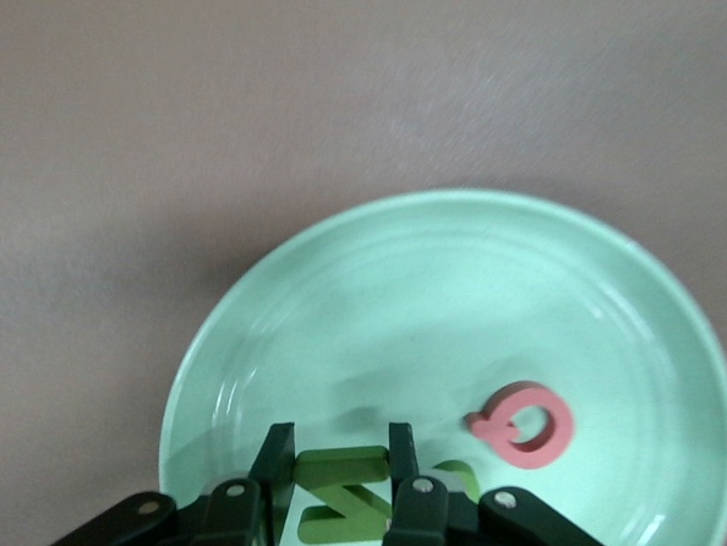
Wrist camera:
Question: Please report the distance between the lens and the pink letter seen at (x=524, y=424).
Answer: 178 millimetres.

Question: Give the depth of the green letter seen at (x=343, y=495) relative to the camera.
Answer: 152 millimetres.

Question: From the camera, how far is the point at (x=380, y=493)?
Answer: 177 millimetres.

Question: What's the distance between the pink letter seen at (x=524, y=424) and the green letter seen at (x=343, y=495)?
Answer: 74 millimetres.

